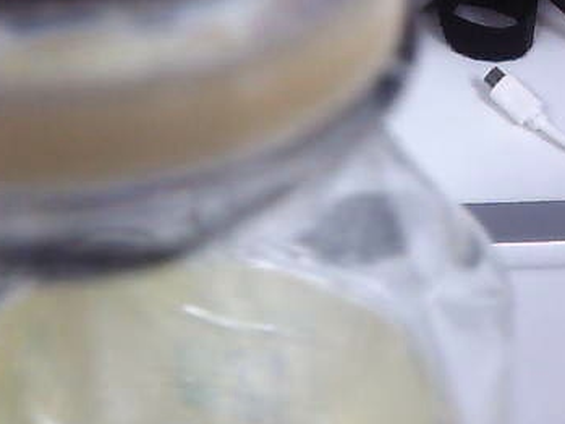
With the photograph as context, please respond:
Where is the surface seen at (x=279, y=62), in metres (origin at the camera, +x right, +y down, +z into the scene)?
(-0.001, -0.054, 0.267)

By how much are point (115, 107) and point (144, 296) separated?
7.7cm

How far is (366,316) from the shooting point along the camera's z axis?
0.205m

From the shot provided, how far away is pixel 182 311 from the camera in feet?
0.691

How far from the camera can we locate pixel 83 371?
0.654ft

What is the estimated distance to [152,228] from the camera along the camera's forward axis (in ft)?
0.768

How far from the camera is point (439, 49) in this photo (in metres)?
0.266

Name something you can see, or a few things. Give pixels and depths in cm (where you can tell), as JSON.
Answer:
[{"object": "white USB cable", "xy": [556, 131]}, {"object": "bottle", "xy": [102, 10], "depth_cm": 26.9}]

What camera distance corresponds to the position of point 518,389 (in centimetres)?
18.4

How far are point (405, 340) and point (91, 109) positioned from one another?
5.27 inches

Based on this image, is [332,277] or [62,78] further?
[62,78]

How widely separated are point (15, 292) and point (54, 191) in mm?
42

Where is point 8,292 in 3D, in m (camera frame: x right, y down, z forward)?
(-0.080, 0.023, 0.215)

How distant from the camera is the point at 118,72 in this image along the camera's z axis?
0.854 feet

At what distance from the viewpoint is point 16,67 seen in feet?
0.847

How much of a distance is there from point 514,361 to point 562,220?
1.83 inches

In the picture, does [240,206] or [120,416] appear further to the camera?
[240,206]

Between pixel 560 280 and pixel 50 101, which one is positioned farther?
pixel 50 101
